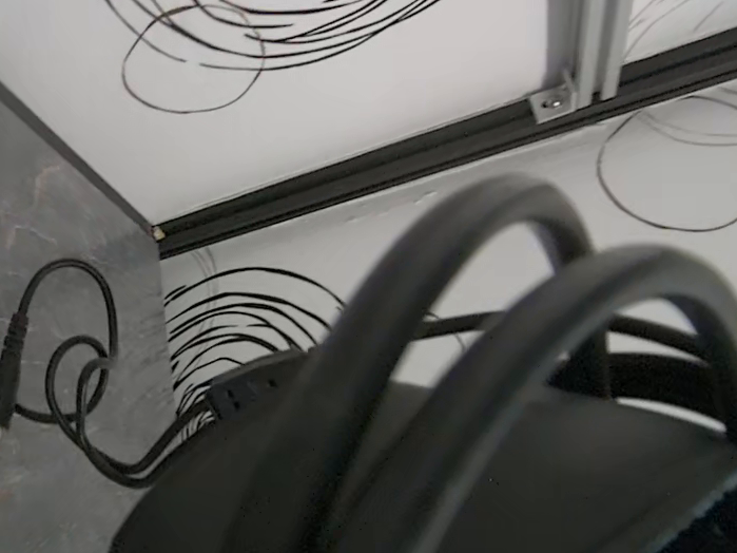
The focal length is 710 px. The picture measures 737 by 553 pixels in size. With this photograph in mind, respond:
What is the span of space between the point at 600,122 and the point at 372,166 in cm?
19.5

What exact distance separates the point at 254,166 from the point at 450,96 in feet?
0.607

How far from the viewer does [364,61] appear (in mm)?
643

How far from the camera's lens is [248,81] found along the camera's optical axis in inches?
24.35

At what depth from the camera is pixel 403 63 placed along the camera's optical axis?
0.658 metres

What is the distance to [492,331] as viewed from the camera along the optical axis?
0.267 ft

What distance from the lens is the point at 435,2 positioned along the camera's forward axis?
0.605m

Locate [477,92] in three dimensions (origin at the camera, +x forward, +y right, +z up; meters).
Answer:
(0.722, 0.084, 0.153)

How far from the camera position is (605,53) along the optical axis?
0.672m

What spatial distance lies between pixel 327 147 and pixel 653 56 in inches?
10.83

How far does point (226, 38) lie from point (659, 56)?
38.3 cm

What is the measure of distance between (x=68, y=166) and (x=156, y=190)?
157mm

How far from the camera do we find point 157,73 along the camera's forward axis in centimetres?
57.1

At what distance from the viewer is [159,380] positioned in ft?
2.103

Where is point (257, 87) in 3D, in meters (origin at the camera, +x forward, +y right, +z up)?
(0.629, -0.098, 0.153)

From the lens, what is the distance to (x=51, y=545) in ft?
1.329

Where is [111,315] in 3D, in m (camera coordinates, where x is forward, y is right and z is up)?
(0.564, -0.212, -0.030)
